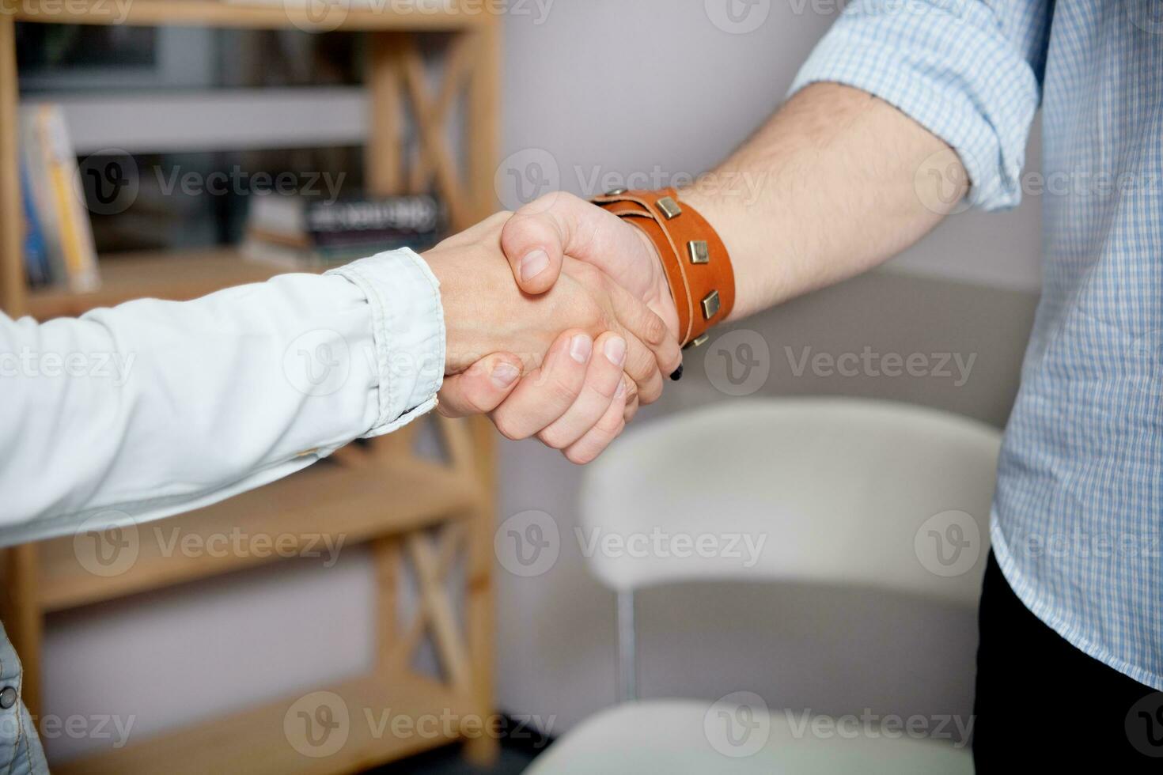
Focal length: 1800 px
Looking through the camera, the chair backrest is about 6ft away.
